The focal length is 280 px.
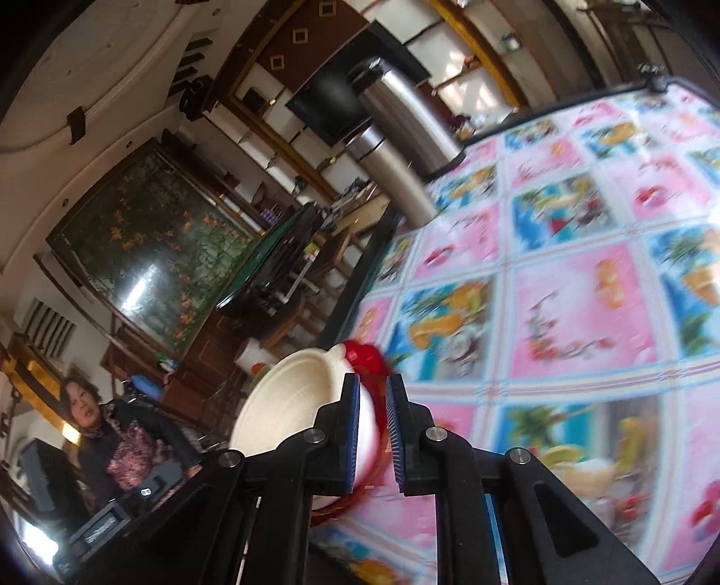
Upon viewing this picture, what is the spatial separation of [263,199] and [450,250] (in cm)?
354.0

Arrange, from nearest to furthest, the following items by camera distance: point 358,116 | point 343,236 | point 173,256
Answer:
point 343,236, point 358,116, point 173,256

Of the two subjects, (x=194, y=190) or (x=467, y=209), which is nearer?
(x=467, y=209)

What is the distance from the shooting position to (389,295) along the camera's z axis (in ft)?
1.255

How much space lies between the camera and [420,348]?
0.283 metres

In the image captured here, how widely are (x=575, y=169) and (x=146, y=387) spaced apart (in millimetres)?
3062

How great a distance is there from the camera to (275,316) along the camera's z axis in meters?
1.757

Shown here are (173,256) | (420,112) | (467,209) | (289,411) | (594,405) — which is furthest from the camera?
(173,256)

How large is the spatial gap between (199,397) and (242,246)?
1.832 m

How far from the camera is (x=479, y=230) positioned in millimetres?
333

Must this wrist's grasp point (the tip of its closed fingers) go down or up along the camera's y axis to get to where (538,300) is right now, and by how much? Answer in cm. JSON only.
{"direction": "up", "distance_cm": 4.5}

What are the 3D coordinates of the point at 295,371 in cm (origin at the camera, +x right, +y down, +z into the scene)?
(-6.9, 5.9, 25.6)

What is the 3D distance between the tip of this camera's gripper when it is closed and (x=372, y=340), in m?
0.216

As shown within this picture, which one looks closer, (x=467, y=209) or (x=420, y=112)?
(x=467, y=209)

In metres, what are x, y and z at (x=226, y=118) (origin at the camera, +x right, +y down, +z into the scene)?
(-1.595, -2.164, 2.264)

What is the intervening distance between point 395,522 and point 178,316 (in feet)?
9.864

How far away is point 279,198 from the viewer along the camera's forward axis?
3.257 metres

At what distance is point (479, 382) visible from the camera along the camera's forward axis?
0.210m

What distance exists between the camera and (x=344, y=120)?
6.838 ft

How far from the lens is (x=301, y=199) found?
3.033m

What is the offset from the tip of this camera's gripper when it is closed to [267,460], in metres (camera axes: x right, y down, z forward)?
(-0.031, 0.009, -0.058)

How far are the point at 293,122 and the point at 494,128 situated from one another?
255.5cm

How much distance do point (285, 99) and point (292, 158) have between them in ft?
2.260

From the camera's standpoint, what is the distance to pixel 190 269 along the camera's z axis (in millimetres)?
2579

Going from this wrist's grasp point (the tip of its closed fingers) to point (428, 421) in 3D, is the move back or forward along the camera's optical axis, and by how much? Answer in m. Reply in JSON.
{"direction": "back", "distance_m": 0.043}

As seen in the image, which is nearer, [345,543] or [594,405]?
[594,405]

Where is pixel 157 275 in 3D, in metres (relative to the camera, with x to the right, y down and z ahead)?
(-2.214, -0.363, 2.295)
